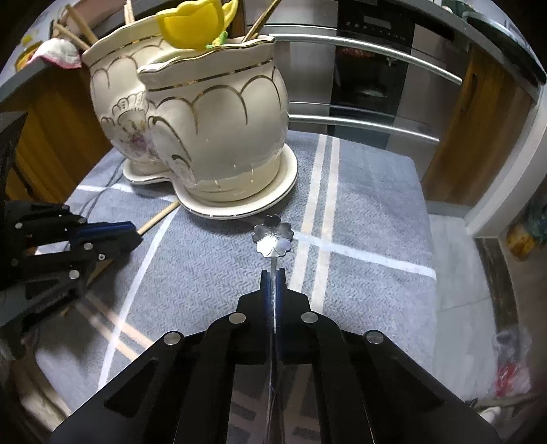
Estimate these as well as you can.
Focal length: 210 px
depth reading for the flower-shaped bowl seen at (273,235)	132 millimetres
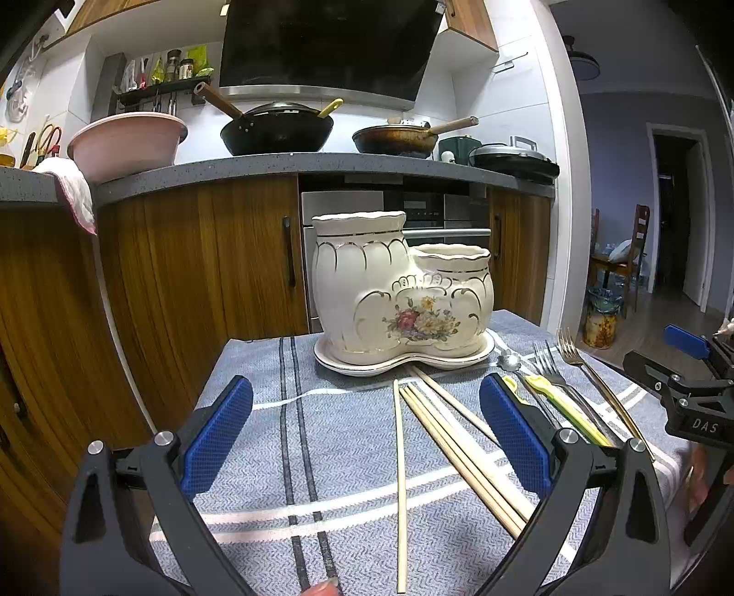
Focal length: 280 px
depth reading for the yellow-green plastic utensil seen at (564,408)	184 millimetres
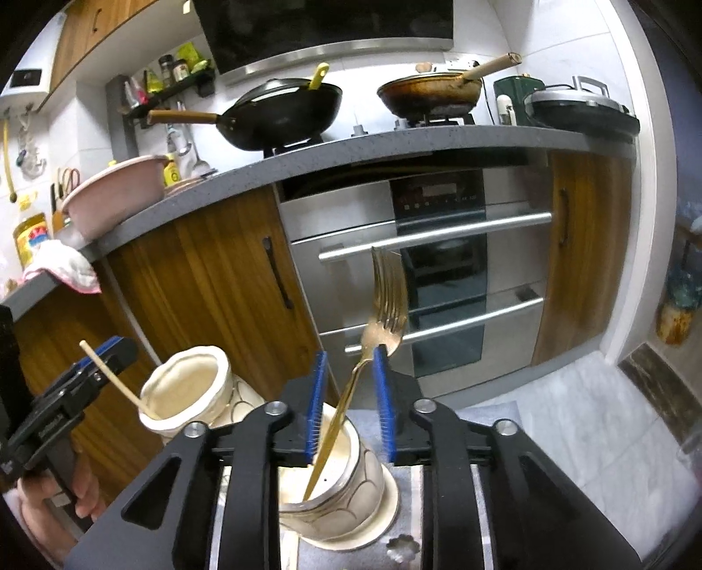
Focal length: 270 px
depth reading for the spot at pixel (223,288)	514 millimetres
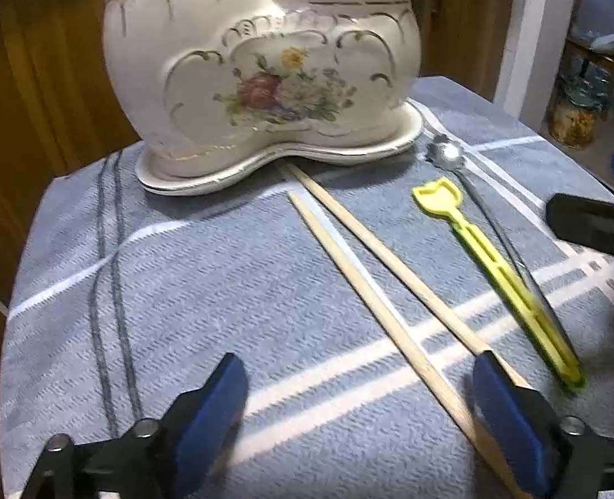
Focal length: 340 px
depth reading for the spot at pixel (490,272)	143 millimetres
